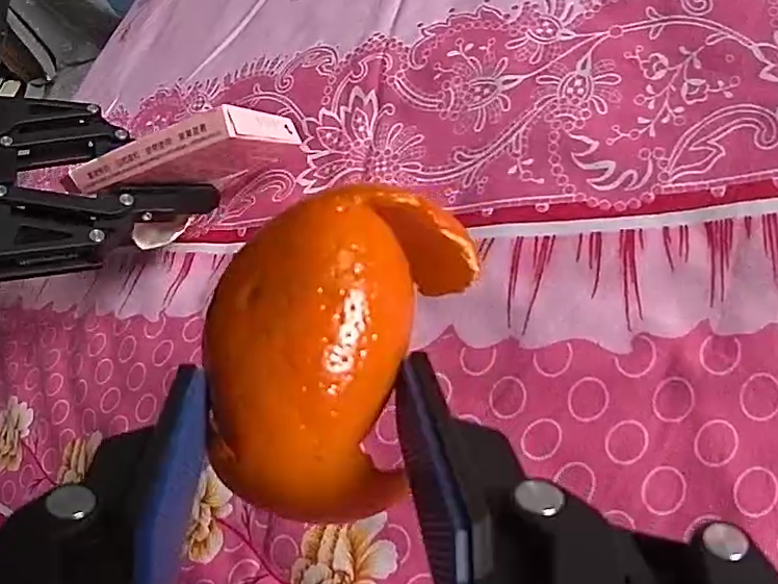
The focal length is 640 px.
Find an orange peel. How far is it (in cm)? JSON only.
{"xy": [316, 346], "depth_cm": 10.6}
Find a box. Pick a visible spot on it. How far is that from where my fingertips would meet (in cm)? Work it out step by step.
Where the fingertips would meet: pixel (305, 398), depth: about 12.9 cm
Box: pixel (185, 154), depth: about 29.3 cm
Ahead = object depth - fingertip depth = 29.3 - 12.9 = 16.4 cm
Right of the fingertips: about -5.4 cm
Down from the fingertips: about -6.8 cm
Distance = sqrt(ahead^2 + right^2 + down^2) = sqrt(16.4^2 + (-5.4)^2 + (-6.8)^2) = 18.6 cm
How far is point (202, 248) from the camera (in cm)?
34.8
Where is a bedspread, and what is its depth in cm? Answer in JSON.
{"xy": [664, 2], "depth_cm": 24.4}
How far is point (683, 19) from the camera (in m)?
0.23
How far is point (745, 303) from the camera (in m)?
0.17
